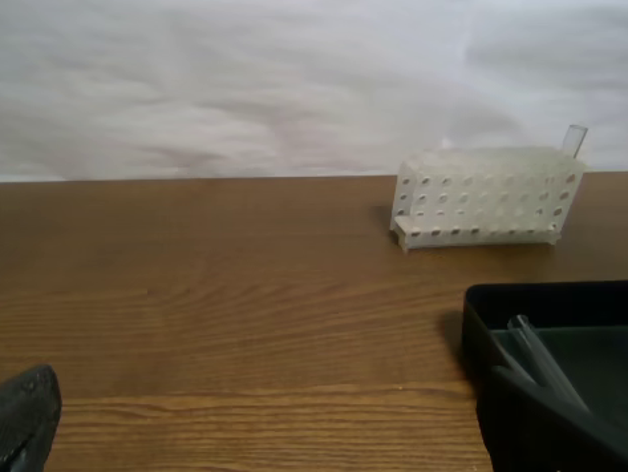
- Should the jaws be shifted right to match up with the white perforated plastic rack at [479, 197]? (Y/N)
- Y
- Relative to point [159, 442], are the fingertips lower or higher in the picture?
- The fingertips are higher in the picture.
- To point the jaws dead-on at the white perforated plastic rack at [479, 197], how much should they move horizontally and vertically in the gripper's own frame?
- The gripper should go 20.1 centimetres right and 9.2 centimetres down.
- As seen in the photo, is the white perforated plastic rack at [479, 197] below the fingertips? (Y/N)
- N.
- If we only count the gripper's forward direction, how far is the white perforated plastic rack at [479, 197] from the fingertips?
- About 36.1 centimetres along the axis.
